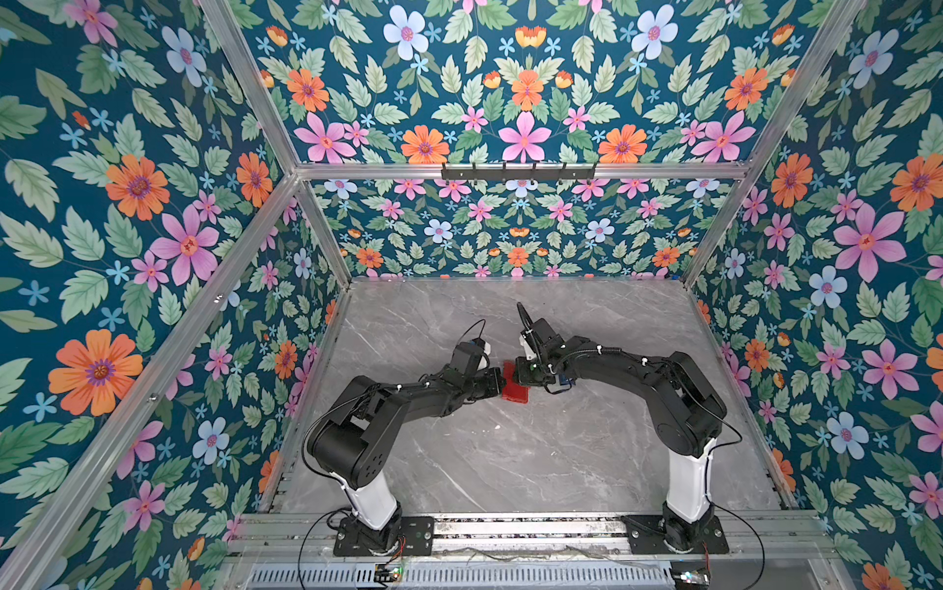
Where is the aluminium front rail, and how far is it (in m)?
(791, 536), 0.768 m
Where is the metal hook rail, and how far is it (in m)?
(474, 174), 0.941 m
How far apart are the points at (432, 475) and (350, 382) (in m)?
0.429
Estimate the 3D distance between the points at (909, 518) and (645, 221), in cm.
83.2
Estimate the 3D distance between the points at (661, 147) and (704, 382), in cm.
65.4
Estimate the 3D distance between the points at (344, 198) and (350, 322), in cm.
37.1
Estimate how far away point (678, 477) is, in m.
0.604
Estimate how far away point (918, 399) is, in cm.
59.5
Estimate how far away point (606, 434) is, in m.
0.899
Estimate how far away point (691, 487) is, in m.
0.591
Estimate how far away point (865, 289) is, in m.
0.677
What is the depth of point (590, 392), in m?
0.968
